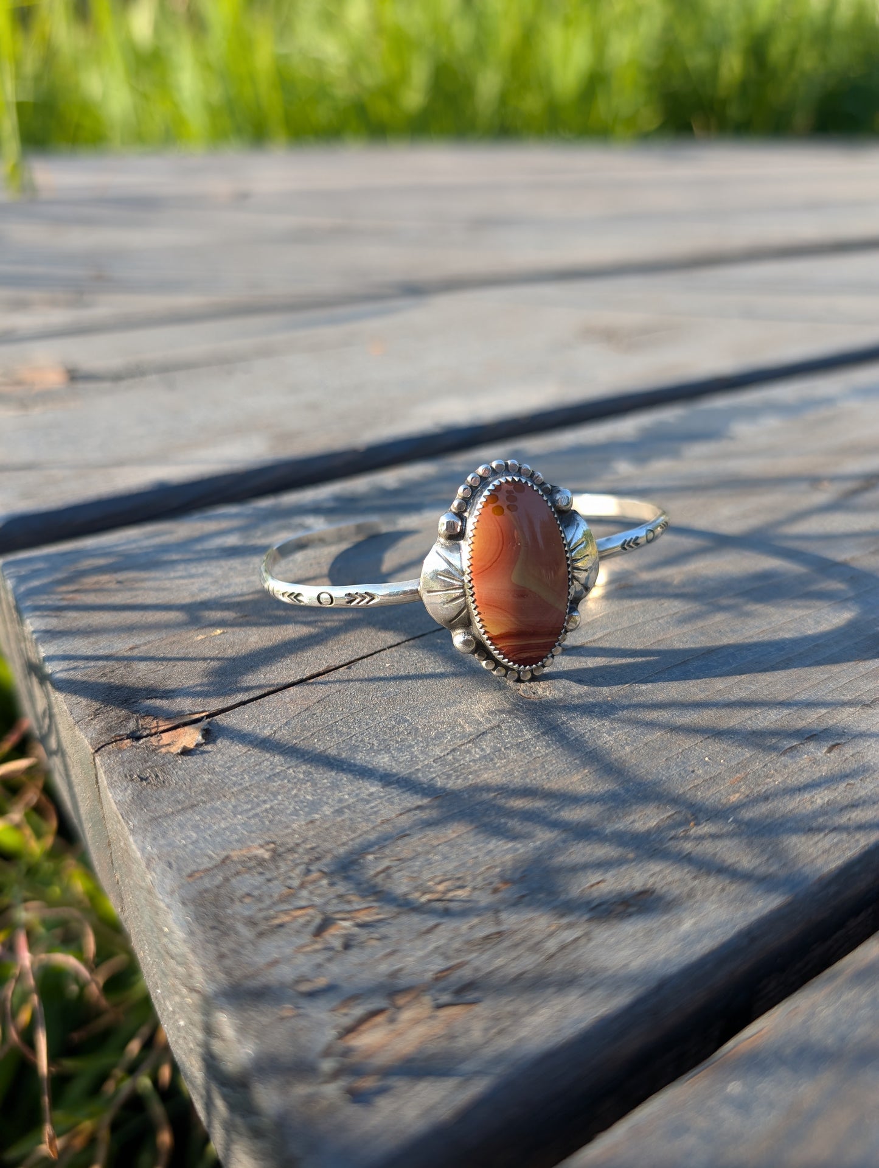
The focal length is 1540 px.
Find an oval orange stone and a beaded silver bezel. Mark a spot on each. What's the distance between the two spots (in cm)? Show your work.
Oval orange stone: pixel (518, 571), depth ≈ 21.9 cm
Beaded silver bezel: pixel (459, 583), depth ≈ 21.6 cm
Offset across the image ≈ 0.9 cm
Depth offset = 21.9 - 21.6 = 0.3 cm
Total distance = √(offset across the image² + depth offset²) = √(0.9² + 0.3²) = 0.9 cm
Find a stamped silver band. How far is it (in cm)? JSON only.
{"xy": [411, 589], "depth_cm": 21.8}
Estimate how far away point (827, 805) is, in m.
0.183
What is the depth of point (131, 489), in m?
0.258
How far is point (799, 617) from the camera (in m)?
0.219
